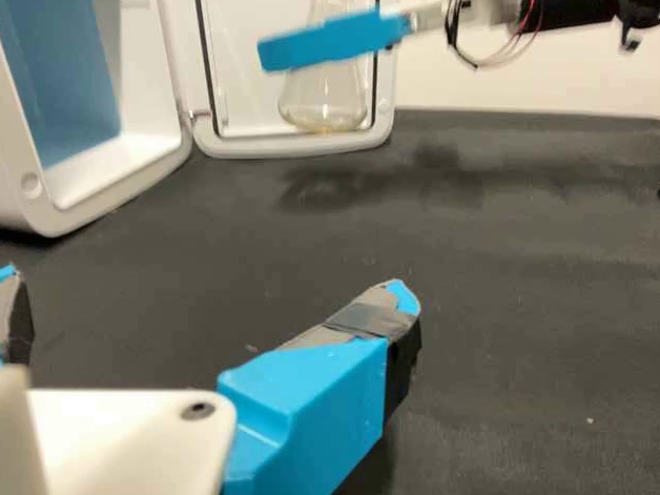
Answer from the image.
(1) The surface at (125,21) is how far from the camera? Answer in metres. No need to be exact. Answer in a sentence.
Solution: The distance from the camera to the surface at (125,21) is 0.53 m.
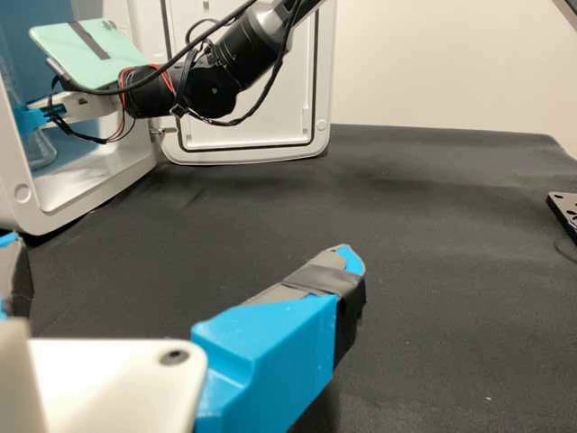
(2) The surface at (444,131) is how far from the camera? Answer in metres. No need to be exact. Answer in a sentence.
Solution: The distance from the camera to the surface at (444,131) is 0.79 m.
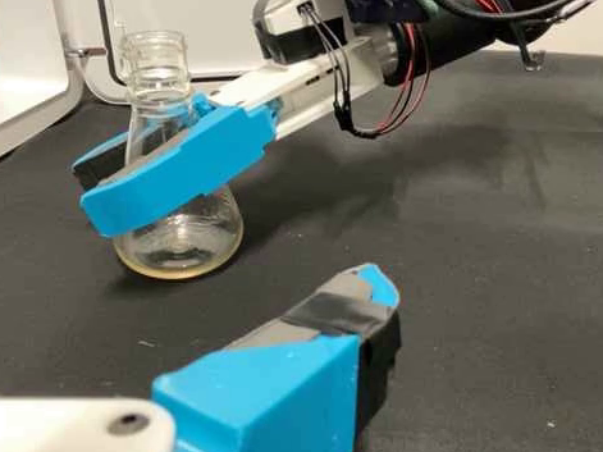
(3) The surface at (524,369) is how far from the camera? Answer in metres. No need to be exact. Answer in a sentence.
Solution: The distance from the camera to the surface at (524,369) is 0.28 m.
